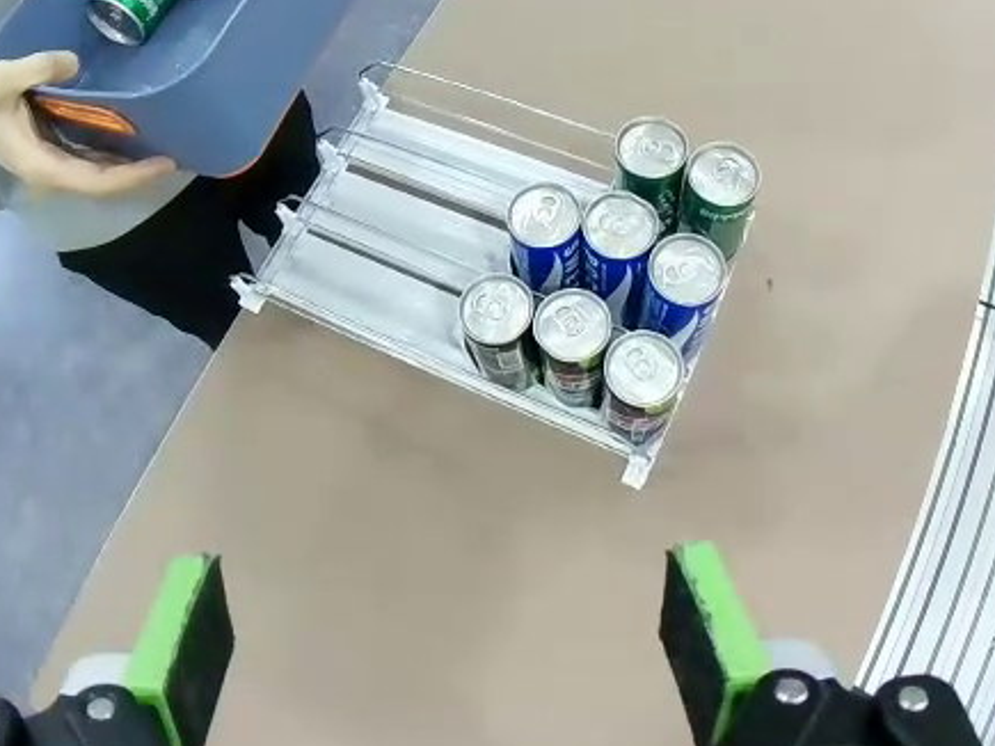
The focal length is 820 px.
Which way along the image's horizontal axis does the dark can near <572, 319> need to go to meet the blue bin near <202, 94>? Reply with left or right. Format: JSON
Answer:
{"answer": "left"}
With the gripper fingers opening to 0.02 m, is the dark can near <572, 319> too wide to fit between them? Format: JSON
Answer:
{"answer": true}
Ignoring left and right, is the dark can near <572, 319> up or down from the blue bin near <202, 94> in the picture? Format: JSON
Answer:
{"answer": "down"}
